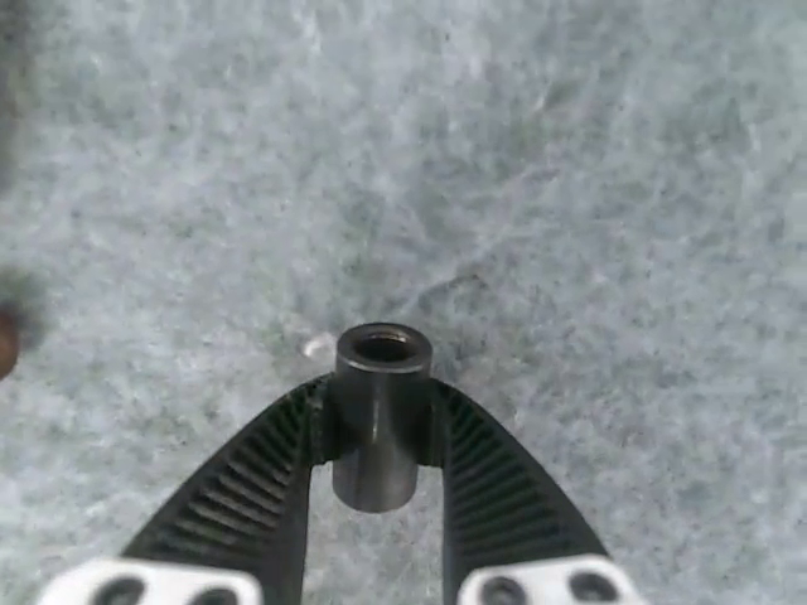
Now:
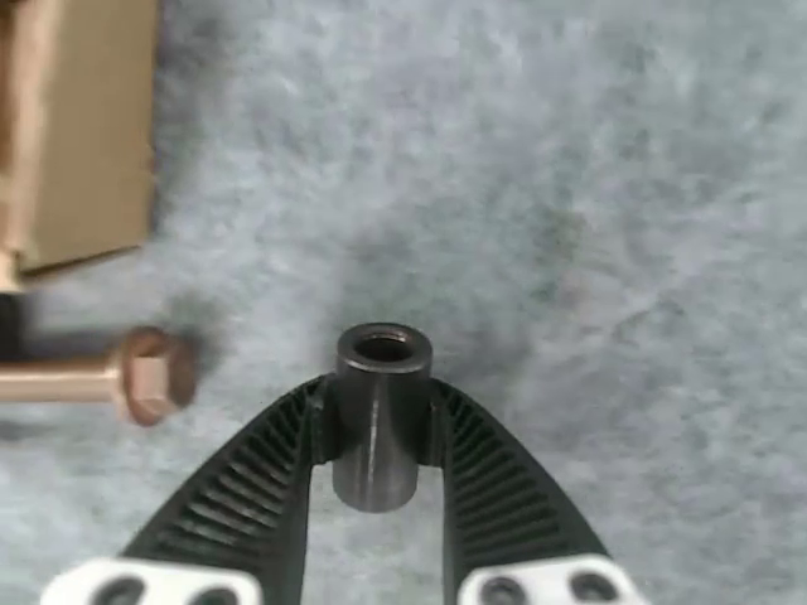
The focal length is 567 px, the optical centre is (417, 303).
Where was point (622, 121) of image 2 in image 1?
[423, 104]
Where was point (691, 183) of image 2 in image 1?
[490, 164]
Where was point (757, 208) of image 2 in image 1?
[551, 188]
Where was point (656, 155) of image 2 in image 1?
[456, 137]
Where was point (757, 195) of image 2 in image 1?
[551, 176]
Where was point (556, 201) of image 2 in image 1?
[365, 179]
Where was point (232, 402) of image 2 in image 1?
[57, 376]
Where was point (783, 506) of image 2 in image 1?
[590, 467]
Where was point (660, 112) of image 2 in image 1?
[458, 96]
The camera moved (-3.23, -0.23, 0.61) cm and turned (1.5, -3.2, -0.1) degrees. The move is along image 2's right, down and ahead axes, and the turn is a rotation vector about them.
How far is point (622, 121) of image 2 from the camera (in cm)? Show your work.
In image 1: (423, 104)
Lens distortion: small
Corrected for the turn = (423, 104) rotated by (-1.5, 3.2, 0.1) degrees = (455, 120)
Parallax in x = 455 - 622 = -167 px
Pixels from centre = 455 - 417 = 38 px
Depth = (focal length * move right - pixels from centre * move ahead) / parallax = (567 * (-3.23) - 38 * 0.61) / (-167) = (-1831.41 - 23.18) / (-167) = -1854.59 / (-167) = 11.1 cm
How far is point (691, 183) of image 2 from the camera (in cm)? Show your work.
In image 1: (490, 164)
Lens distortion: small
Corrected for the turn = (490, 164) rotated by (-1.5, 3.2, 0.1) degrees = (522, 179)
Parallax in x = 522 - 691 = -169 px
Pixels from centre = 522 - 417 = 105 px
Depth = (focal length * move right - pixels from centre * move ahead) / parallax = (567 * (-3.23) - 105 * 0.61) / (-169) = (-1831.41 - 64.05) / (-169) = -1895.46 / (-169) = 11.2 cm
